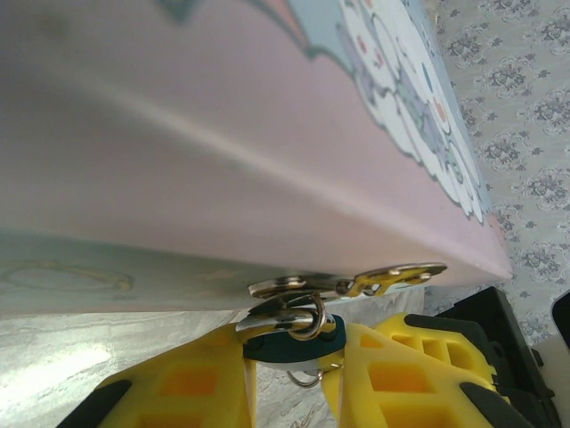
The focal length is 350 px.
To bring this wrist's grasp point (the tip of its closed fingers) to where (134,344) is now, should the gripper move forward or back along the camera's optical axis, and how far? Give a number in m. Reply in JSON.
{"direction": "forward", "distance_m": 0.049}

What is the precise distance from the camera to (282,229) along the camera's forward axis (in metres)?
0.05

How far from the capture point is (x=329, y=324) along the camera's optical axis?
0.08 meters

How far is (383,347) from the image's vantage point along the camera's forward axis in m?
0.08

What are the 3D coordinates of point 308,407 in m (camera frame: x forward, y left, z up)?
(0.273, -0.015, -0.152)

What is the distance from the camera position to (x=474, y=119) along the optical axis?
0.58 metres

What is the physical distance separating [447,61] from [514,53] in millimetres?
98

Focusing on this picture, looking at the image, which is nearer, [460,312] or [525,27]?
[460,312]

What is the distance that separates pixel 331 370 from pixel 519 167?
1.980ft

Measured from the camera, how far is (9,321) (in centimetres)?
10.6

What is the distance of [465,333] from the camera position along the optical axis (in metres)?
0.14

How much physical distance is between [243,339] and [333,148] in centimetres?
5.0

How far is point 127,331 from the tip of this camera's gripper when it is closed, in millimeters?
82

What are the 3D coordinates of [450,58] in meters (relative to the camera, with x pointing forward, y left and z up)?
(0.592, -0.275, 0.267)

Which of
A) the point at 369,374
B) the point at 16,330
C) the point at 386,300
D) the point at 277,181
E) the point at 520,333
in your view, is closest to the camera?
the point at 277,181

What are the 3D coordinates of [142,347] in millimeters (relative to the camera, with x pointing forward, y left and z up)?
(145, 61, -56)

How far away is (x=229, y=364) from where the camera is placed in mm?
69

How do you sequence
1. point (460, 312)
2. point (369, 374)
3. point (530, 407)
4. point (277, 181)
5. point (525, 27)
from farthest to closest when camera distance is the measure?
1. point (525, 27)
2. point (460, 312)
3. point (530, 407)
4. point (369, 374)
5. point (277, 181)

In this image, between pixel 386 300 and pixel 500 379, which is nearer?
pixel 500 379

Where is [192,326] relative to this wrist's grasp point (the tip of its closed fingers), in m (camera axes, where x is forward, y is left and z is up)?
(0.075, 0.048, -0.019)

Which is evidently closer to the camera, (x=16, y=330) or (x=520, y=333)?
(x=16, y=330)

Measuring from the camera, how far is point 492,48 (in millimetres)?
557

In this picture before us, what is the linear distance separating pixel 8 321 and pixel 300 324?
0.309ft

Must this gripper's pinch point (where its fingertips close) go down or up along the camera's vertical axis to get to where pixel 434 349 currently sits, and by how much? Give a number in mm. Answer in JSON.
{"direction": "down", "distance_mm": 19}

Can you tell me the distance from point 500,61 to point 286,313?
0.64 m

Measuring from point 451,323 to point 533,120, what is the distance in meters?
0.54

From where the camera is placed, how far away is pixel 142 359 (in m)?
0.15
